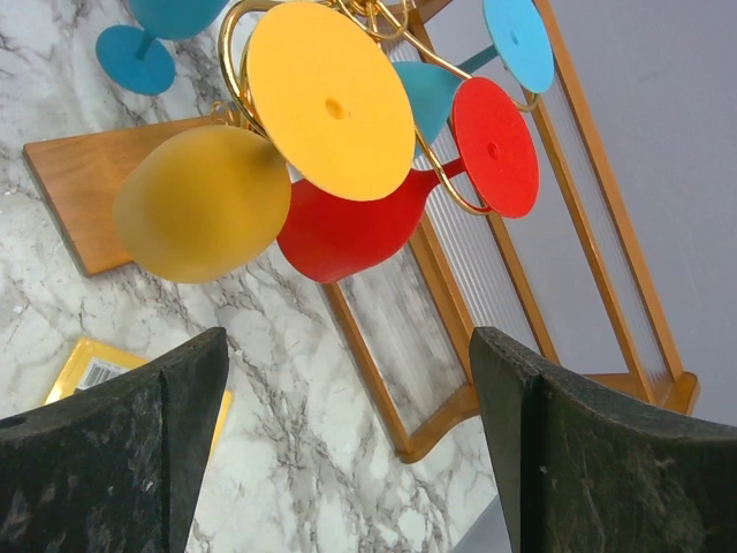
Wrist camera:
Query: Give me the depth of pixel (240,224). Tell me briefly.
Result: About 8.5in from the camera.
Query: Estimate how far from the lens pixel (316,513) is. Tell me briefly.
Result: Its depth is about 19.7in.
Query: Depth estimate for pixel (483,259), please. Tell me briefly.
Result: It's roughly 22.6in from the lens.
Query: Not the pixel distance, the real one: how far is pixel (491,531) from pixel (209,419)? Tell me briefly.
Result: About 26.9in apart.
